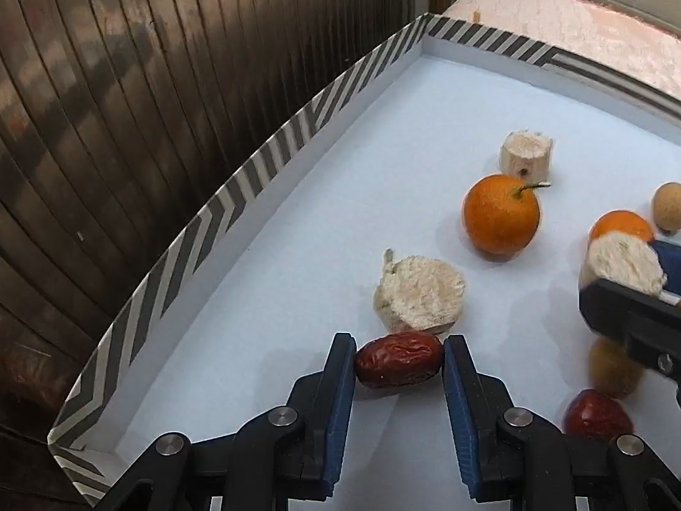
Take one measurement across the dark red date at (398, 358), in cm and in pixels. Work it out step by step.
Actual span ≈ 1.7 cm
Edges: (395, 333), (402, 386)
Apparent span = √((402 − 395)² + (386 − 333)²) = 53 px
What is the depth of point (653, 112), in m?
0.210
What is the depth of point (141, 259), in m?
0.245
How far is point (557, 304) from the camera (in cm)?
14.4
